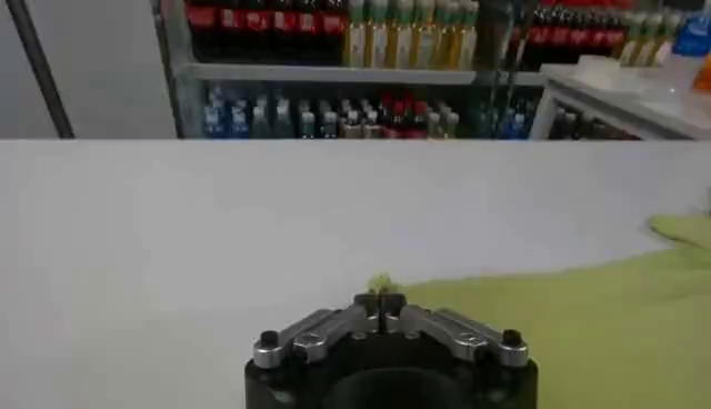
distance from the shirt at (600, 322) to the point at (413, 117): 1053 millimetres
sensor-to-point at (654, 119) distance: 734 millimetres
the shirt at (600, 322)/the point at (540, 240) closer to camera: the shirt at (600, 322)
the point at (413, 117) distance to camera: 1226 millimetres
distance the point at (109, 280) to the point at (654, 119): 940 millimetres
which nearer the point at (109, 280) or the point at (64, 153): the point at (109, 280)
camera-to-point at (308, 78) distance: 1082 millimetres
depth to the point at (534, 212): 363 millimetres
